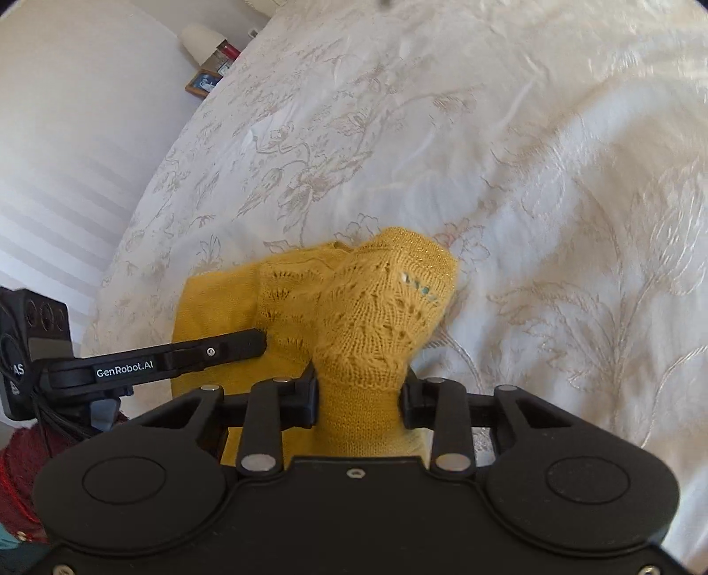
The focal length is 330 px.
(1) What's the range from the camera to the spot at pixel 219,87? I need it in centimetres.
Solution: 78.9 cm.
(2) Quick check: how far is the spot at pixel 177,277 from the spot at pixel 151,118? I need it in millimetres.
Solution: 1514 mm.
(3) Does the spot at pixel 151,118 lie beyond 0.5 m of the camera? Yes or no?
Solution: Yes.
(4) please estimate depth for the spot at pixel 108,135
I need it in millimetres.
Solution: 1103 mm.
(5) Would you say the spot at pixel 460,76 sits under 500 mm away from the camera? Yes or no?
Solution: Yes.
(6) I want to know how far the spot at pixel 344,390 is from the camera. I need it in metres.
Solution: 0.103 m.
